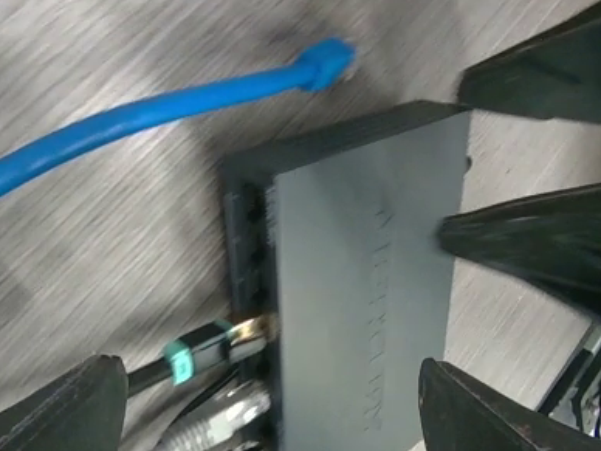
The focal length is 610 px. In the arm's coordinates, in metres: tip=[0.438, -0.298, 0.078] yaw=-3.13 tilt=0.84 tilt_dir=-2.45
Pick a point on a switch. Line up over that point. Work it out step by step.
Switch: pixel (367, 304)
Going straight down, the gripper lands at: (144, 294)
Error right in the image: about 0.074 m
Error up in the image: about -0.015 m
Image right, in the arm's axes = (cos(yaw), sin(yaw)) = (cos(-3.13), sin(-3.13)) = (-1.000, -0.012)
Image up, in the arm's axes = (-sin(yaw), cos(yaw)) = (0.012, -1.000)
Move = error right * image right + error up * image up = 0.074 * (-1.000, -0.012) + (-0.015) * (0.012, -1.000) = (-0.074, 0.014) m
New position = tip + move = (0.438, -0.298) + (-0.074, 0.014) = (0.364, -0.284) m
Distance to move = sqrt((-0.074)^2 + 0.014^2) = 0.075 m
Lined up before the move (within 0.02 m)? 0.075 >= 0.02, so no
